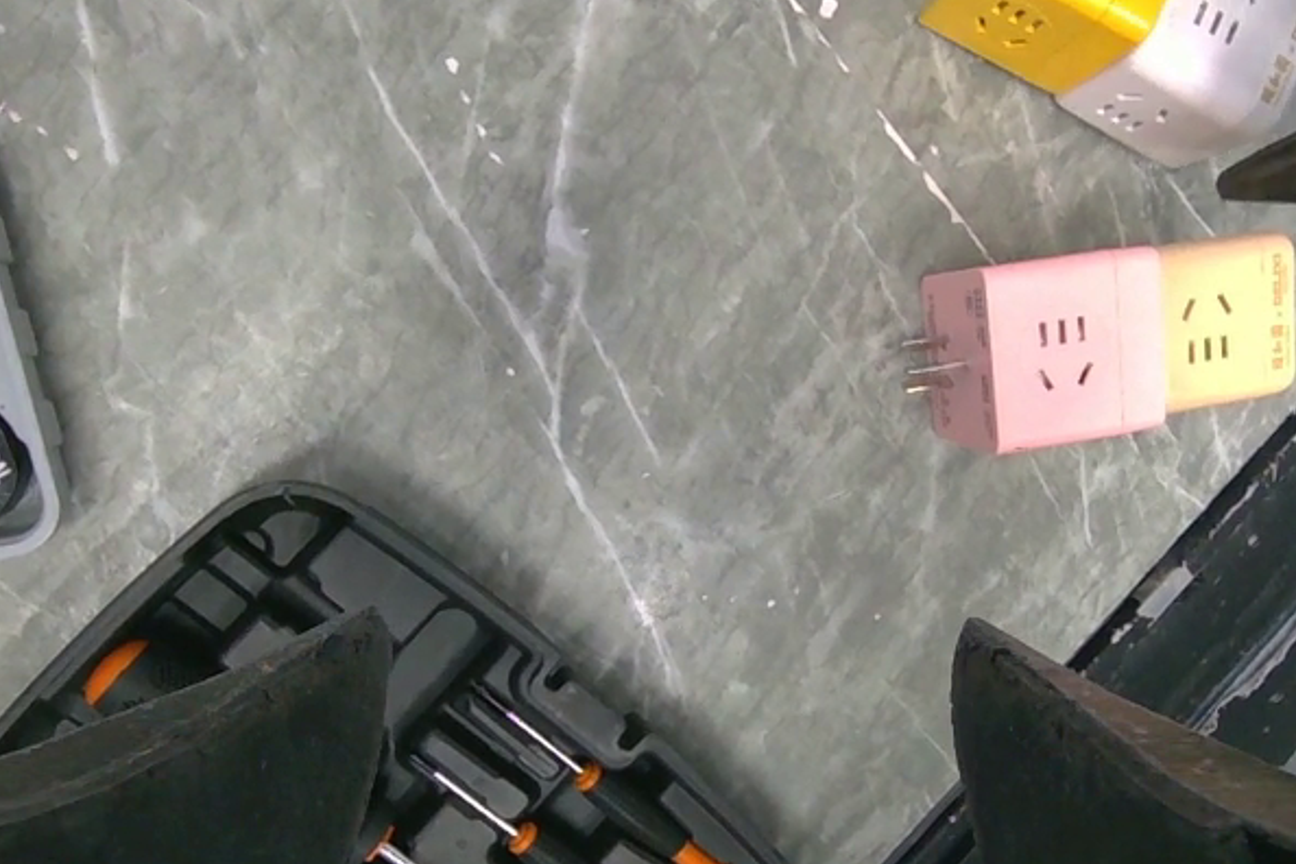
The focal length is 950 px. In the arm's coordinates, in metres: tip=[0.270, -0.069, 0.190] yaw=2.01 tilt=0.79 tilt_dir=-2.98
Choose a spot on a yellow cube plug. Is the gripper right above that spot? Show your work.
Yellow cube plug: at (1229, 278)
Spot straight below the gripper: (554, 503)
Gap right in the picture ≈ 0.219 m
Gap up in the picture ≈ 0.078 m
Picture right, in the arm's axes = (cos(yaw), sin(yaw)) = (cos(2.01), sin(2.01)) = (-0.425, 0.905)
Picture up, in the arm's axes = (-sin(yaw), cos(yaw)) = (-0.905, -0.425)
Move = gap right × picture right + gap up × picture up = 0.219 × (-0.425, 0.905) + 0.078 × (-0.905, -0.425) = (-0.164, 0.165) m
New position = tip + move = (0.270, -0.069) + (-0.164, 0.165) = (0.106, 0.096) m
Distance to move = √((-0.164)² + 0.165²) = 0.233 m
Lined up (within 0.02 m)? 0.233 ≥ 0.02, so no
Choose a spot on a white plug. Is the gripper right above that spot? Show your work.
White plug: at (1190, 101)
Spot straight below the gripper: (554, 503)
Gap right in the picture ≈ 0.207 m
Gap up in the picture ≈ 0.137 m
Picture right, in the arm's axes = (cos(yaw), sin(yaw)) = (cos(2.01), sin(2.01)) = (-0.425, 0.905)
Picture up, in the arm's axes = (-sin(yaw), cos(yaw)) = (-0.905, -0.425)
Move = gap right × picture right + gap up × picture up = 0.207 × (-0.425, 0.905) + 0.137 × (-0.905, -0.425) = (-0.212, 0.129) m
New position = tip + move = (0.270, -0.069) + (-0.212, 0.129) = (0.058, 0.060) m
Distance to move = √((-0.212)² + 0.129²) = 0.248 m
Lined up (within 0.02 m)? 0.248 ≥ 0.02, so no
